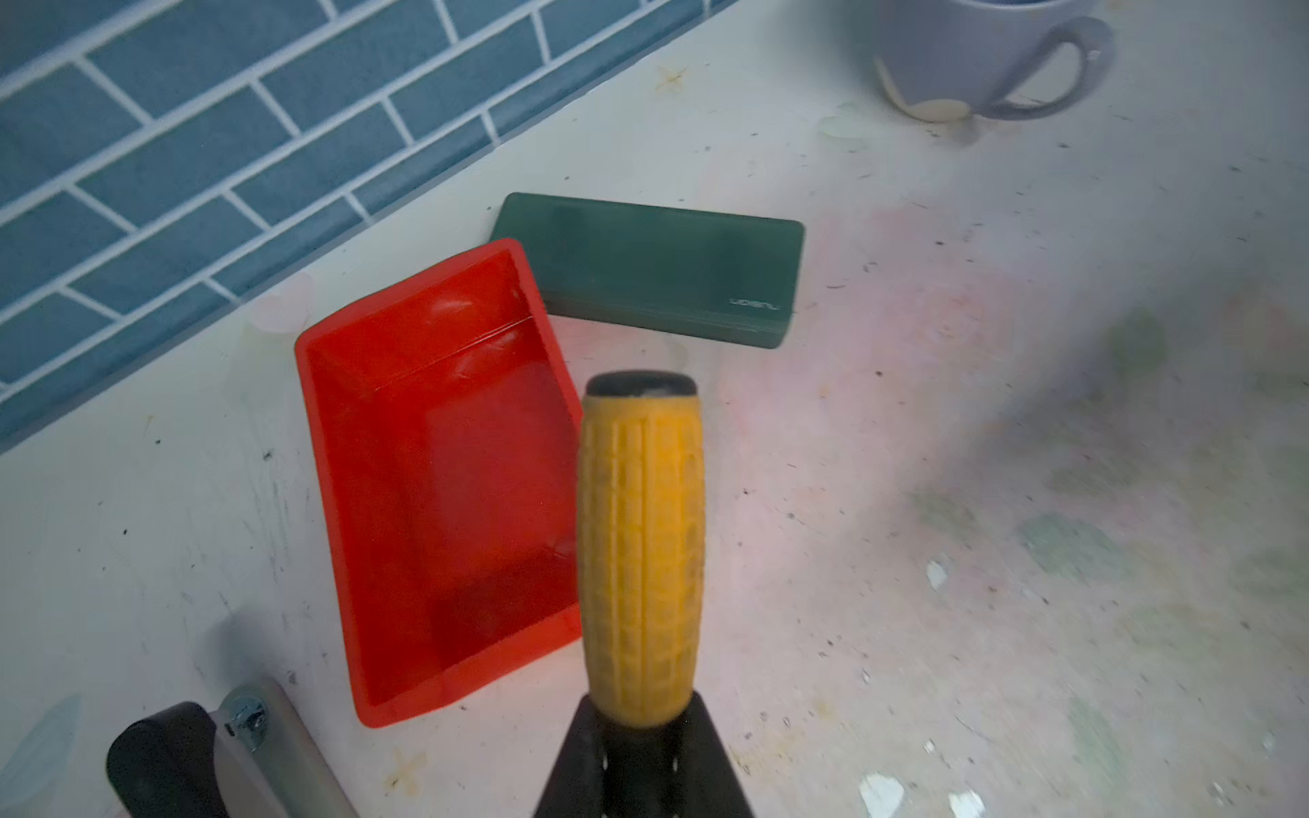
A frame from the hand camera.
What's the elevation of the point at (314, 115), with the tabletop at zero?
61 millimetres

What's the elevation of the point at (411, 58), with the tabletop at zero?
60 millimetres

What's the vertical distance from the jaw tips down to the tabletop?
152 millimetres

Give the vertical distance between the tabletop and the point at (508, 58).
31 millimetres

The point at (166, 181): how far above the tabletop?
69 millimetres

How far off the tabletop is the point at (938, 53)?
53 millimetres

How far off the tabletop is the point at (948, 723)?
0 millimetres

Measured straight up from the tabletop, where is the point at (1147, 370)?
0 millimetres

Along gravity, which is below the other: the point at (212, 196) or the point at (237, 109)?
the point at (212, 196)

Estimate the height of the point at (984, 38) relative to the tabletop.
65 millimetres

